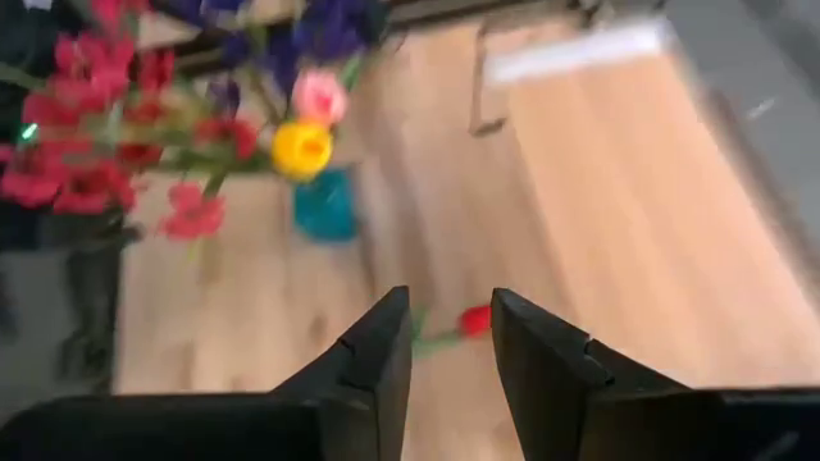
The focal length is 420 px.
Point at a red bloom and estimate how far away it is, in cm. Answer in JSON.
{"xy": [195, 222], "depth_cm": 23.2}
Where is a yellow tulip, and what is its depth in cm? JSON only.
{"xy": [303, 138], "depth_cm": 24.7}
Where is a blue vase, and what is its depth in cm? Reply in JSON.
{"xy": [323, 196], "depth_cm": 45.8}
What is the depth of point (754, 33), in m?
1.74
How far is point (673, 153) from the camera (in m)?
0.40
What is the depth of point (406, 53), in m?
0.67
